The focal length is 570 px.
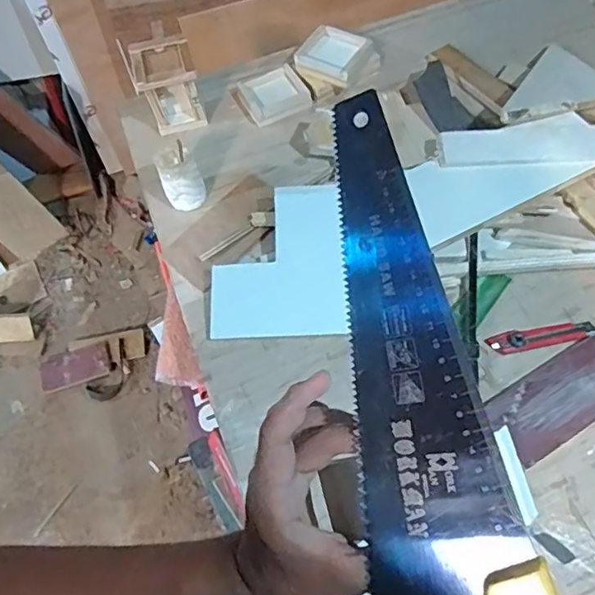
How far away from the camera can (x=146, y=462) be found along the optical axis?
1.52 meters

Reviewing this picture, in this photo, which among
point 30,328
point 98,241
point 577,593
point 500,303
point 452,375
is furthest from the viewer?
point 98,241

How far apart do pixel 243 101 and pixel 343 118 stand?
796 millimetres

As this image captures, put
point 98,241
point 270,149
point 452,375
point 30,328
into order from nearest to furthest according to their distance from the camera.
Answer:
point 452,375 < point 270,149 < point 30,328 < point 98,241

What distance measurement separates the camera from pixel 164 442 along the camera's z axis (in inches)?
60.62

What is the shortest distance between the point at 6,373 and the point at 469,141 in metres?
1.45

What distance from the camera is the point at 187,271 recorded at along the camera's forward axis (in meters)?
0.92

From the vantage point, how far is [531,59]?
108.5 centimetres

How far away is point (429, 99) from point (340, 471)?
874 mm

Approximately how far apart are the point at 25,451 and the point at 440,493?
1.56m

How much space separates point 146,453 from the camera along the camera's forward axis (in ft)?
5.04

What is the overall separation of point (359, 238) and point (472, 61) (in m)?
0.95

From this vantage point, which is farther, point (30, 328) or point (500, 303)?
point (30, 328)

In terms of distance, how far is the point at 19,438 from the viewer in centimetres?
161.1

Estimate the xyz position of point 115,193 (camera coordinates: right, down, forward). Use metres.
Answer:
(-0.612, -0.352, 1.942)

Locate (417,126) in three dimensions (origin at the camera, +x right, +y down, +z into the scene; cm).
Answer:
(21.9, -31.0, 102.0)

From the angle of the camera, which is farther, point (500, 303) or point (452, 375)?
point (500, 303)

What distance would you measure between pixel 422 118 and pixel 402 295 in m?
0.82

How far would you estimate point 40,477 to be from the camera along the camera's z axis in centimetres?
156.5

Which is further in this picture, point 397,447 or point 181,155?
point 181,155

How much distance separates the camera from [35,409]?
5.376 ft

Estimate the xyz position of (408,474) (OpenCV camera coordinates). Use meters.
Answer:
(0.061, 0.097, 0.313)

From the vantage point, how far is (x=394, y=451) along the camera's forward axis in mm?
317
